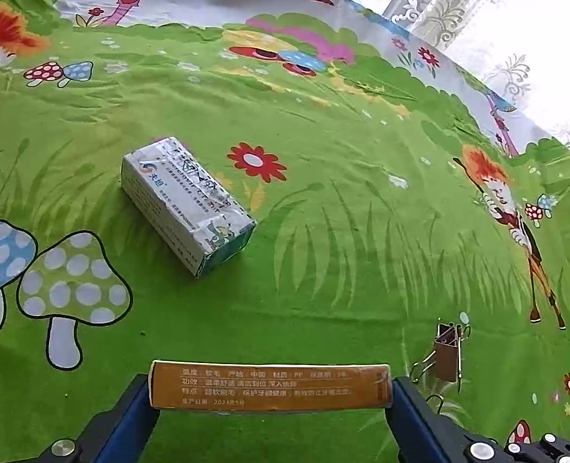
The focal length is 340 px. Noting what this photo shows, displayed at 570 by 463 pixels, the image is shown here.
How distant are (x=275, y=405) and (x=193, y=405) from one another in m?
0.025

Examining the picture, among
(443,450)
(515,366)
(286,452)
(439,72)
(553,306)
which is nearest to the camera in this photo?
(443,450)

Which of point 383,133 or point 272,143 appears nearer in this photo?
point 272,143

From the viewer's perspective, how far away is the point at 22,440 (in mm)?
90

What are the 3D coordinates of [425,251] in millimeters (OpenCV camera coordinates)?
(107, 12, 245)

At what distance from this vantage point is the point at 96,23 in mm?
277

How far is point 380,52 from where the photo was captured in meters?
0.434

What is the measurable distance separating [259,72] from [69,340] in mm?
280

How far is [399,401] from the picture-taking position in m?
0.094

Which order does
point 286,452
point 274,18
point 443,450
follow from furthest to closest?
point 274,18 → point 286,452 → point 443,450

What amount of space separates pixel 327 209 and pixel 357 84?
0.220 metres

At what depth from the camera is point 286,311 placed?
0.174 m

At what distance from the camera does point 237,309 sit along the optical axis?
0.539ft

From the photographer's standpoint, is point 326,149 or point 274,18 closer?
point 326,149

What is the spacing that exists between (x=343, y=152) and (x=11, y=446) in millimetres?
290

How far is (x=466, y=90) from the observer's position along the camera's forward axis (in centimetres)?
48.9

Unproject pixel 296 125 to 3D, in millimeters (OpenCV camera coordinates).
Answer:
(10, -87, 270)

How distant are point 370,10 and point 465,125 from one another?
23.3 centimetres

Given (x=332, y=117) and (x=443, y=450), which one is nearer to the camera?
(x=443, y=450)

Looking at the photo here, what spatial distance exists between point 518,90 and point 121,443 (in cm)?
76.1

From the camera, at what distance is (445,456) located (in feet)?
0.205

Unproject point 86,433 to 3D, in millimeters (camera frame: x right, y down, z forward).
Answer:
(-53, 51, 67)

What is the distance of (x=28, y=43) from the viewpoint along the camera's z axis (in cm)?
22.5
